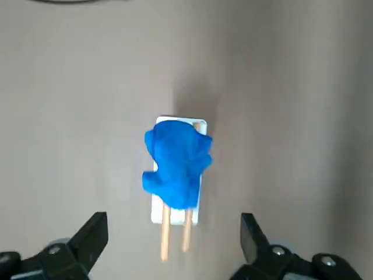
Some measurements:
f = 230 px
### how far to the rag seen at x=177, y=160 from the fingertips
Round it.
17 cm

